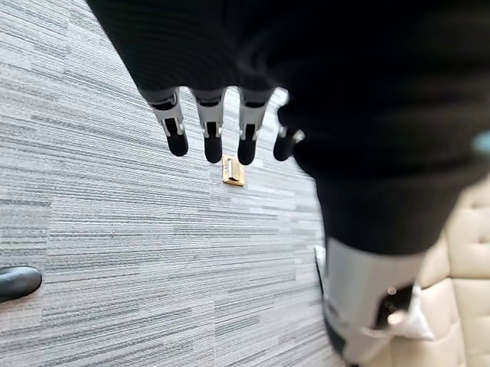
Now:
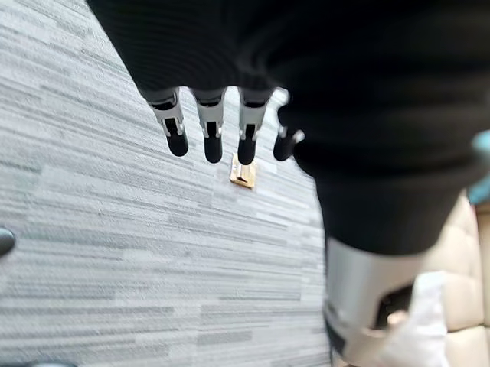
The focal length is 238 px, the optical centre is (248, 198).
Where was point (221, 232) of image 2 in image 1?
[222, 232]
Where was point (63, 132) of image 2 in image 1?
[63, 161]
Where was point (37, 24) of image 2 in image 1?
[14, 51]
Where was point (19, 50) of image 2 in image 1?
[1, 81]
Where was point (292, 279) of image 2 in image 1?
[287, 263]
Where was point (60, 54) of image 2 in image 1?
[44, 80]
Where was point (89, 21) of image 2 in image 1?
[66, 39]
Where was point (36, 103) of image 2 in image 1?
[31, 135]
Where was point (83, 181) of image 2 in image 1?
[91, 207]
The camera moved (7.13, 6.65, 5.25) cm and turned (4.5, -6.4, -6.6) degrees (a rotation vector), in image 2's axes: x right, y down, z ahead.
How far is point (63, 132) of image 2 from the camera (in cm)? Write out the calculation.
Same point in image 1: (63, 161)
Lens distortion: small
Without the rotation = (63, 161) rotated by (-4.5, 6.4, 6.6) degrees = (108, 164)
Parallax in x = 108 - 63 = 45 px
Pixels from centre = 108 - 248 = -140 px
Depth = (focal length * move right - pixels from centre * move ahead) / parallax = (238 * 7.13 - (-140) * 5.25) / 45 = (1696.94 - (-735)) / 45 = 2431.94 / 45 = 54.0 cm
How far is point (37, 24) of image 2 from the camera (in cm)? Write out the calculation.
Same point in image 1: (14, 51)
Lens distortion: small
Without the rotation = (14, 51) rotated by (-4.5, 6.4, 6.6) degrees = (84, 66)
Parallax in x = 84 - 37 = 47 px
Pixels from centre = 84 - 248 = -164 px
Depth = (focal length * move right - pixels from centre * move ahead) / parallax = (238 * 7.13 - (-164) * 5.25) / 47 = (1696.94 - (-861)) / 47 = 2557.94 / 47 = 54.4 cm
